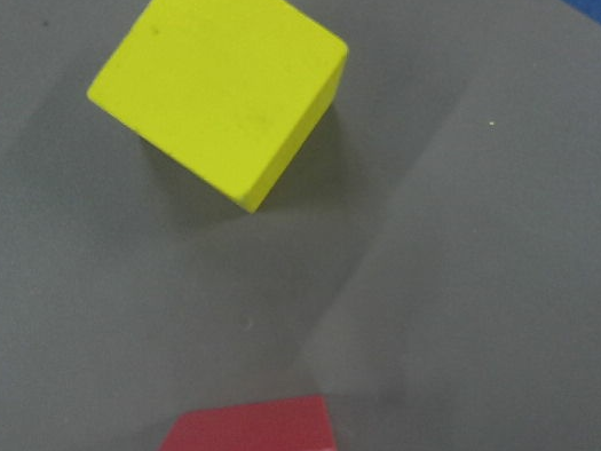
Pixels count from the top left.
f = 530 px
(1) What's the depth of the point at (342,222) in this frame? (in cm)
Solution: About 19 cm.
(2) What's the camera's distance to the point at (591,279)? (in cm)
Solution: About 19 cm.
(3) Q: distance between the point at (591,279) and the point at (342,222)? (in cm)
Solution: About 9 cm.
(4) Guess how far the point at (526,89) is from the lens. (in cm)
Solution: About 19 cm.
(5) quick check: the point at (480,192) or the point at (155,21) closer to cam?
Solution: The point at (155,21).
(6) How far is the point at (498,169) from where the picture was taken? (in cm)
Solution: About 19 cm.
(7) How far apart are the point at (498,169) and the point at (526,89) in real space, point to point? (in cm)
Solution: About 3 cm.
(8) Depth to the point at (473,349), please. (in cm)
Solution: About 19 cm.
